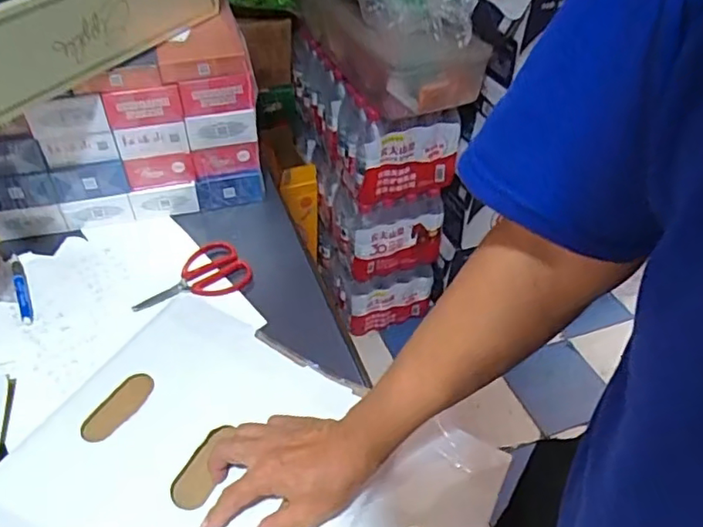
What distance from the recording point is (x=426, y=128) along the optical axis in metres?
1.301

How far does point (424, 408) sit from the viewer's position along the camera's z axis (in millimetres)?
442

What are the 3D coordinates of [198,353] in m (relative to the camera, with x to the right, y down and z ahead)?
(-0.163, 0.097, 0.605)

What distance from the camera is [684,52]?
237 mm

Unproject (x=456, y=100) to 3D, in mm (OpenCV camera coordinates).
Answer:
(219, -339, 1244)

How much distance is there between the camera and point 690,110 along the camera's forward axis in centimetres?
24.0

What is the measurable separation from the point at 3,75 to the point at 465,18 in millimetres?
874

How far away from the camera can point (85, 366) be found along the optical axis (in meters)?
0.625

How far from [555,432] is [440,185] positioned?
26.28 inches

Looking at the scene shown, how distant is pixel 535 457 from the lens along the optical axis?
55.1 cm

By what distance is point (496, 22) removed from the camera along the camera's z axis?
116.0 cm

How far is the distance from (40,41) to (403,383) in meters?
0.508

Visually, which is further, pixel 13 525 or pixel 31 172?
pixel 31 172

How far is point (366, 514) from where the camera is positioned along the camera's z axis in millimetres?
499

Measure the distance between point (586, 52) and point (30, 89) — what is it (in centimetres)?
57.5

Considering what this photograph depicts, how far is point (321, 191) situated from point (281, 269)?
87.7cm

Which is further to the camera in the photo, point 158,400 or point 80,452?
point 158,400

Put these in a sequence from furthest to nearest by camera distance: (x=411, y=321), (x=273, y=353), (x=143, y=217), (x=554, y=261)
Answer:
1. (x=411, y=321)
2. (x=143, y=217)
3. (x=273, y=353)
4. (x=554, y=261)

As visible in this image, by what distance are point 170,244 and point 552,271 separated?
54.2 cm

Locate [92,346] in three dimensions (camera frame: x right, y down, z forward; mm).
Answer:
(-295, 96, 642)

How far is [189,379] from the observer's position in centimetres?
58.6

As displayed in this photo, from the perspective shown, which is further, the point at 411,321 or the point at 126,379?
the point at 411,321

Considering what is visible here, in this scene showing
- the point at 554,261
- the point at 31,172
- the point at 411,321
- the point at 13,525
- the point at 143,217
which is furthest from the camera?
the point at 411,321
